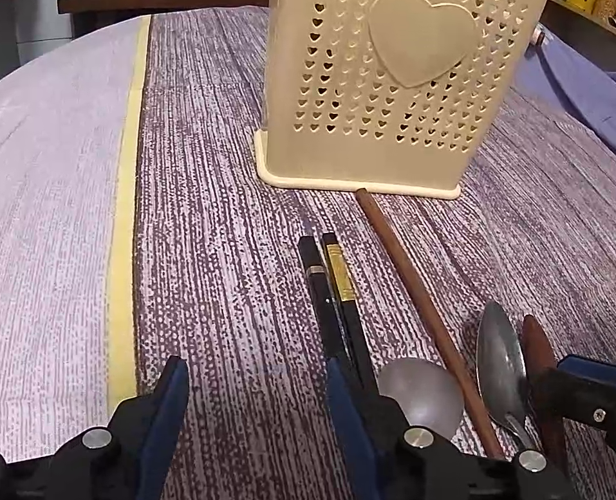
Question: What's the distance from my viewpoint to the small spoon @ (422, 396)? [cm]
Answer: 14.4 centimeters

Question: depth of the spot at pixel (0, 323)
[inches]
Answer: 4.9 inches

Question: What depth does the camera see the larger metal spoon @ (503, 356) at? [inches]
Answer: 5.9 inches

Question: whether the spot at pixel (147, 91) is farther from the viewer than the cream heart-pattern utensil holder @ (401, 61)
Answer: Yes

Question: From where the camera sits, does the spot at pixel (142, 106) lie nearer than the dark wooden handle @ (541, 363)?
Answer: No

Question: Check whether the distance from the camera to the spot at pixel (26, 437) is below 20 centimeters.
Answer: Yes

